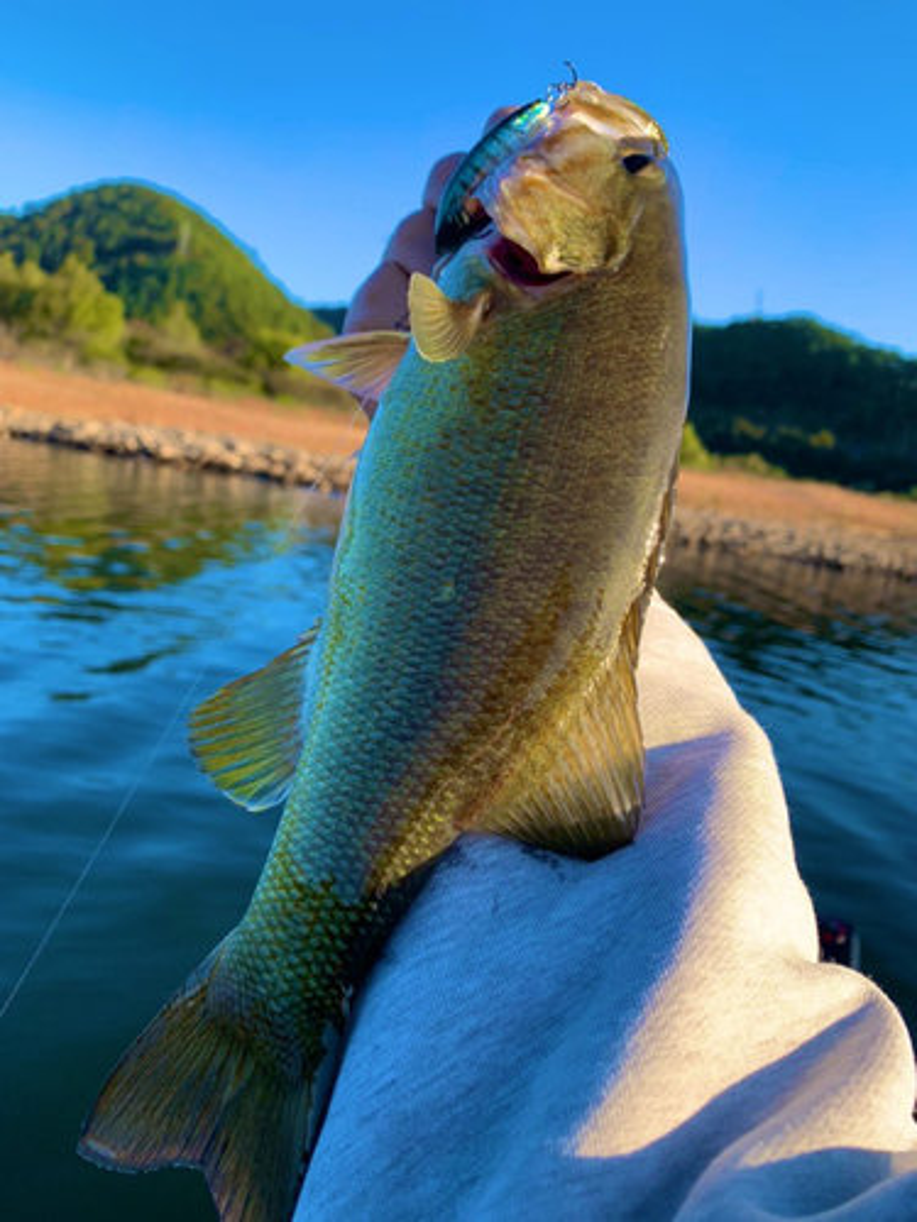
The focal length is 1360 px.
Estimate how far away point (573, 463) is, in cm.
33.8
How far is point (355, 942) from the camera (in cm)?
34.8
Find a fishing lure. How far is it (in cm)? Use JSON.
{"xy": [485, 162], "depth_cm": 37.5}
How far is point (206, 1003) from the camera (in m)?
0.353
